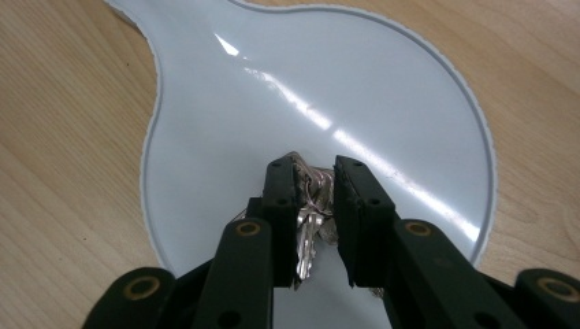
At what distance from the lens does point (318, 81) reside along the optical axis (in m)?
0.149

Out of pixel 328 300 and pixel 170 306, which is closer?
pixel 170 306

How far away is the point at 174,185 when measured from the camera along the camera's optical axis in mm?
150

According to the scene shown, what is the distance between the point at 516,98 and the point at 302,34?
4.39 inches

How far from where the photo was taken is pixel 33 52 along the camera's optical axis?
175mm

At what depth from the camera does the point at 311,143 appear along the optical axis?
0.147 m

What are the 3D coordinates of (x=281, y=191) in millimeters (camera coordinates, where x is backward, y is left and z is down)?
(-83, 2, 8)

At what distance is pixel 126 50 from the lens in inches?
6.68

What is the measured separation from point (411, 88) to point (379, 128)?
0.080ft

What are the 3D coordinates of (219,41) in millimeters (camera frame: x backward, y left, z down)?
(-156, 37, -64)

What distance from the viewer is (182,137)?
5.99 inches

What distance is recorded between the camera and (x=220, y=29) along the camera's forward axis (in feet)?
0.513

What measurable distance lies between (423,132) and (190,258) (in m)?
0.128

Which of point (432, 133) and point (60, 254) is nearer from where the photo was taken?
point (432, 133)

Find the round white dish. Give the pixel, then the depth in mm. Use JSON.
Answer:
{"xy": [274, 103], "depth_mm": 151}

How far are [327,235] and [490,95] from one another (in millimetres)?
109

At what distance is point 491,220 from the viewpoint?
132 millimetres
